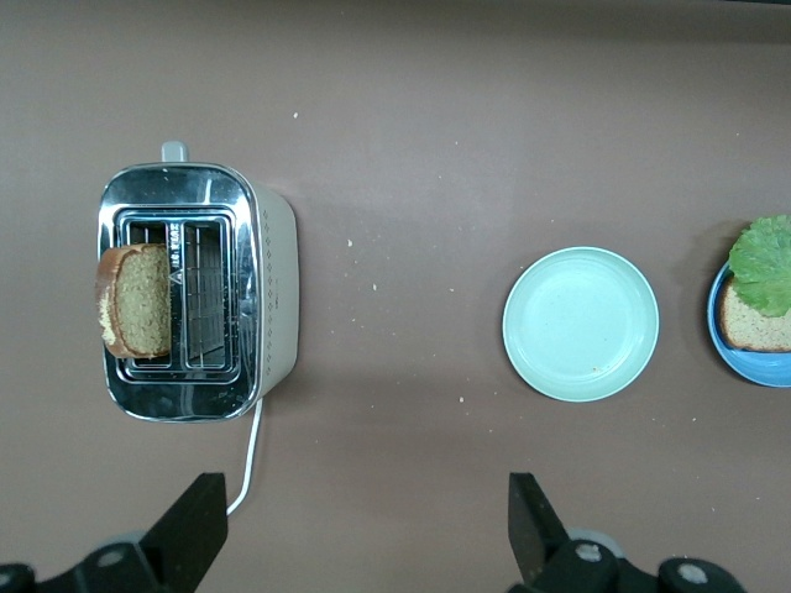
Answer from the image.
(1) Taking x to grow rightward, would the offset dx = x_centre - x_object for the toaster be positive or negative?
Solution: positive
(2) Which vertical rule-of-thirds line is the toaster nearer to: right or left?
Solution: left
